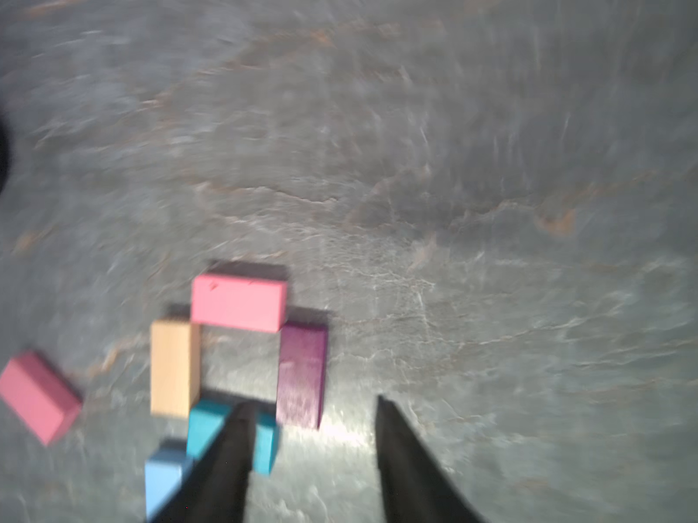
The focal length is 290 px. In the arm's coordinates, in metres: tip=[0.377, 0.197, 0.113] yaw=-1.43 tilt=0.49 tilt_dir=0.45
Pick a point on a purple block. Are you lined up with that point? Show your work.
Purple block: pixel (302, 358)
Going straight down, the gripper lands at: (337, 339)
Gap right in the image ≈ -0.020 m
Gap up in the image ≈ -0.008 m
Image right, in the arm's axes = (cos(yaw), sin(yaw)) = (cos(-1.43), sin(-1.43)) = (0.140, -0.990)
Image up, in the arm's axes = (-sin(yaw), cos(yaw)) = (0.990, 0.140)
Move = gap right × image right + gap up × image up = -0.020 × (0.140, -0.990) + (-0.008) × (0.990, 0.140) = (-0.011, 0.019) m
Goal = tip + move = (0.377, 0.197) + (-0.011, 0.019) = (0.366, 0.216) m
Length of the move = √((-0.011)² + 0.019²) = 0.022 m
Lined up (within 0.02 m)? 0.022 ≥ 0.02, so no
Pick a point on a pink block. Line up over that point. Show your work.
Pink block: pixel (35, 393)
Going straight down, the gripper lands at: (337, 339)
Gap right in the image ≈ -0.221 m
Gap up in the image ≈ -0.044 m
Image right, in the arm's axes = (cos(yaw), sin(yaw)) = (cos(-1.43), sin(-1.43)) = (0.140, -0.990)
Image up, in the arm's axes = (-sin(yaw), cos(yaw)) = (0.990, 0.140)
Move = gap right × image right + gap up × image up = -0.221 × (0.140, -0.990) + (-0.044) × (0.990, 0.140) = (-0.074, 0.213) m
Goal = tip + move = (0.377, 0.197) + (-0.074, 0.213) = (0.303, 0.410) m
Length of the move = √((-0.074)² + 0.213²) = 0.225 m
Lined up before the move (within 0.02 m)? 0.225 ≥ 0.02, so no
